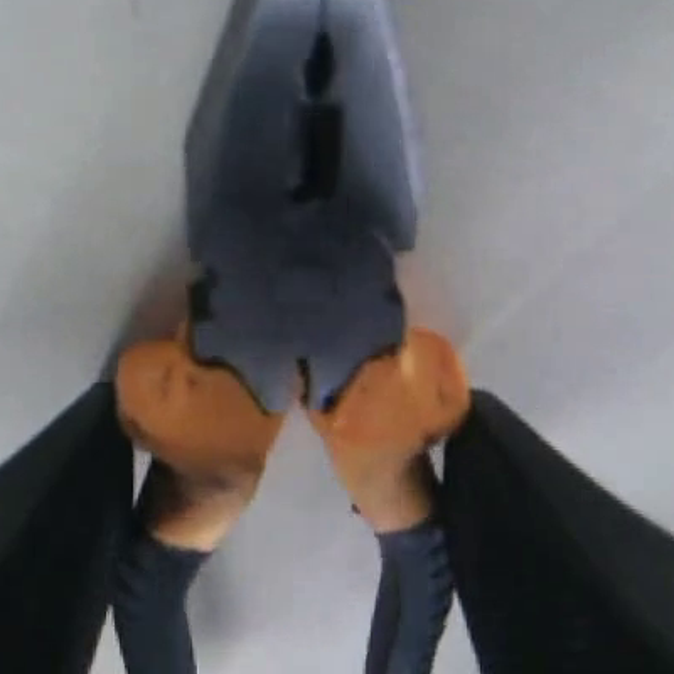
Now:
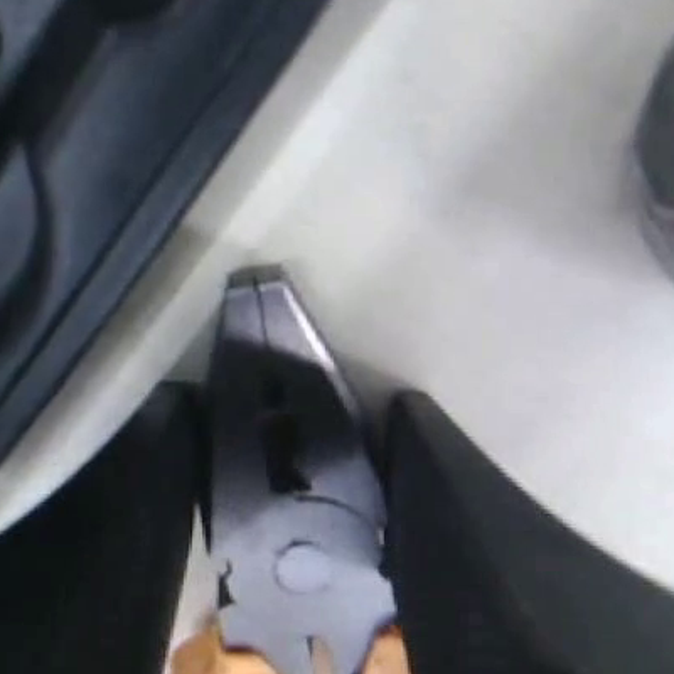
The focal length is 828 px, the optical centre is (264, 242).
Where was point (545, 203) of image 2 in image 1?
out of view
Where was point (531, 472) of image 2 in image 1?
out of view
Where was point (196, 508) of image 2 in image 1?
on the gripper
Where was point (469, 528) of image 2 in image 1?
on the gripper
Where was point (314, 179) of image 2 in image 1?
out of view
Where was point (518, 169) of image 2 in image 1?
out of view
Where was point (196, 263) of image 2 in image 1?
out of view
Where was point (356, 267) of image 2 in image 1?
out of view
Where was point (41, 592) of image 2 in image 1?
on the gripper
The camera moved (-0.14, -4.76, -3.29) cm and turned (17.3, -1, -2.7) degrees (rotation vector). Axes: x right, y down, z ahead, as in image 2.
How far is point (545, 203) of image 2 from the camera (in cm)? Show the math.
In image 1: out of view, so can't triangulate
Estimated depth ≈ 10.4 cm
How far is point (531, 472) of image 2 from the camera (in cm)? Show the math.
In image 1: out of view, so can't triangulate
Estimated depth ≈ 11.8 cm
